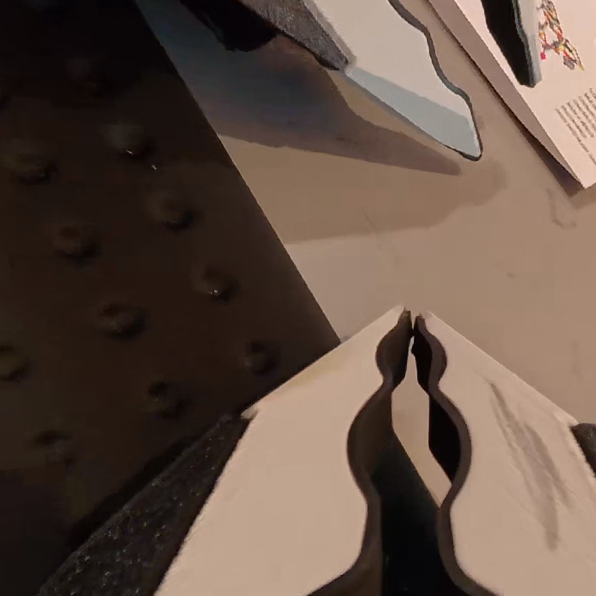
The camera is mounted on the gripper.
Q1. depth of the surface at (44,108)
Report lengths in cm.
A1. 16.2 centimetres.

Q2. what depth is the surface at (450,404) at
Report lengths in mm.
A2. 95 millimetres.

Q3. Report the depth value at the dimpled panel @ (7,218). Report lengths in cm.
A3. 14.7 centimetres.

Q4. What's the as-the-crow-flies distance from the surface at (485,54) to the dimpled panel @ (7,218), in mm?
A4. 186 millimetres.

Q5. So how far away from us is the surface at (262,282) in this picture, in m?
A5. 0.153 metres.

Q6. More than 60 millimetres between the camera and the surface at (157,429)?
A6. Yes.

